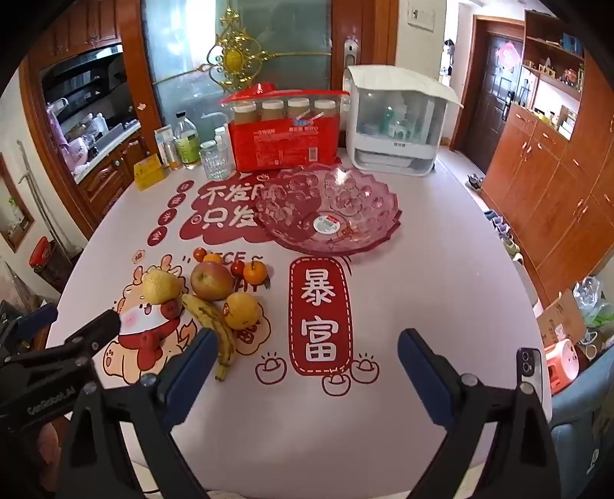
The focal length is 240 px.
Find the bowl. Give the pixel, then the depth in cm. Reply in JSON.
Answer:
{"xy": [329, 209], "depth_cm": 49.9}

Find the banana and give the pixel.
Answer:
(215, 326)

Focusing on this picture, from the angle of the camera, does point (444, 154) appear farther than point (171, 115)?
Yes

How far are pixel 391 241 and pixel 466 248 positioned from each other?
18.4cm

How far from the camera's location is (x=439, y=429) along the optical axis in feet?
0.750

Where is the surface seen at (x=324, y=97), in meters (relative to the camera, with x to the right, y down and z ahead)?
(0.043, -0.424, 0.487)

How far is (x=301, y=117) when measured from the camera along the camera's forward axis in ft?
1.623

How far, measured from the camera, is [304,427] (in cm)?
24.9

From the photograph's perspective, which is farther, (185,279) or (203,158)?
(203,158)

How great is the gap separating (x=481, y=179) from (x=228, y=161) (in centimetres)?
240.7

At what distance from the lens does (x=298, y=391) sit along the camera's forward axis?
0.280m

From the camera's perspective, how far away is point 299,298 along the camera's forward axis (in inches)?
14.50

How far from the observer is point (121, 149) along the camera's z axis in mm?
1147

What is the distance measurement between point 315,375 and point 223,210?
40.5cm

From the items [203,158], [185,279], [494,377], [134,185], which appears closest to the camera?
[494,377]

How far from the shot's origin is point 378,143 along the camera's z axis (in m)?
0.517

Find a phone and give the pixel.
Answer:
(529,368)

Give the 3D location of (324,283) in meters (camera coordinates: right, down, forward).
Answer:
(0.027, 0.032, 0.385)

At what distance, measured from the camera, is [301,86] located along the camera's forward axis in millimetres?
571

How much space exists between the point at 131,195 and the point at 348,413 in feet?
2.725
